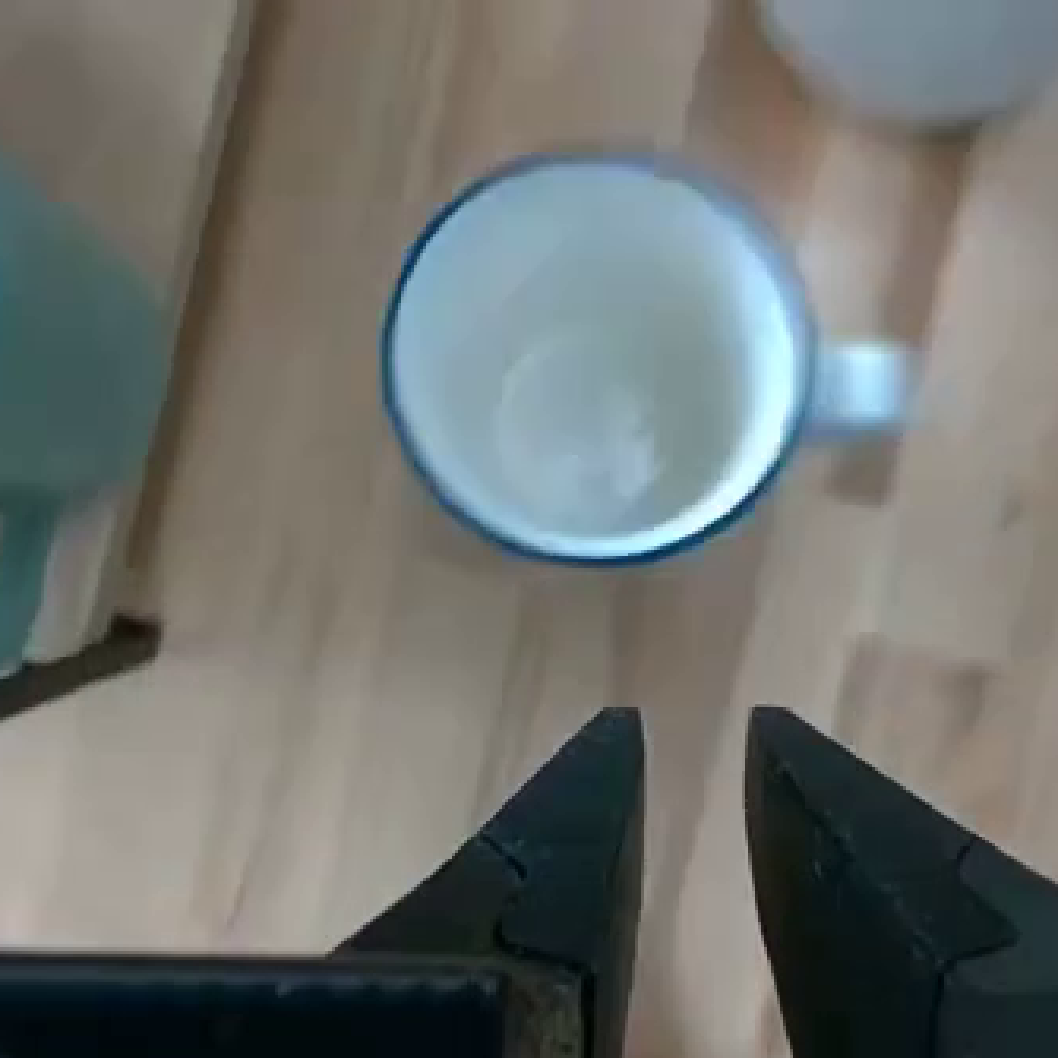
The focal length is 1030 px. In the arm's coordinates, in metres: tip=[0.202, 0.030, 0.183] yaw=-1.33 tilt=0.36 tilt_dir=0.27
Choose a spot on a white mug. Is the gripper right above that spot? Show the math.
White mug: at (601, 358)
Where the gripper would land: (653, 649)
Offset right in the image ≈ -0.015 m
Offset up in the image ≈ 0.086 m
Image right, in the arm's axes = (cos(yaw), sin(yaw)) = (cos(-1.33), sin(-1.33)) = (0.238, -0.971)
Image up, in the arm's axes = (-sin(yaw), cos(yaw)) = (0.971, 0.238)
Move = offset right × image right + offset up × image up = -0.015 × (0.238, -0.971) + 0.086 × (0.971, 0.238) = (0.080, 0.035) m
New position = tip + move = (0.202, 0.030) + (0.080, 0.035) = (0.282, 0.065) m
Length of the move = √(0.080² + 0.035²) = 0.087 m
Lined up (within 0.02 m)? 0.087 ≥ 0.02, so no
